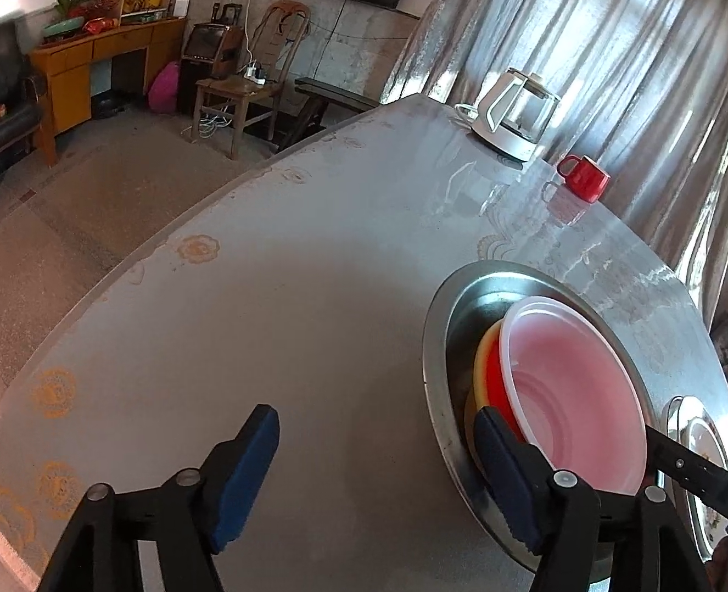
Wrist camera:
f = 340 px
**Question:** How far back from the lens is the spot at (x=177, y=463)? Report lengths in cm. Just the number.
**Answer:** 11.1

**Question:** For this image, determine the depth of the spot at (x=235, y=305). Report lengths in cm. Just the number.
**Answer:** 17.3

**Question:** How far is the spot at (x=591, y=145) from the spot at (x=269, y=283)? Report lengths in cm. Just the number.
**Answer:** 192.1

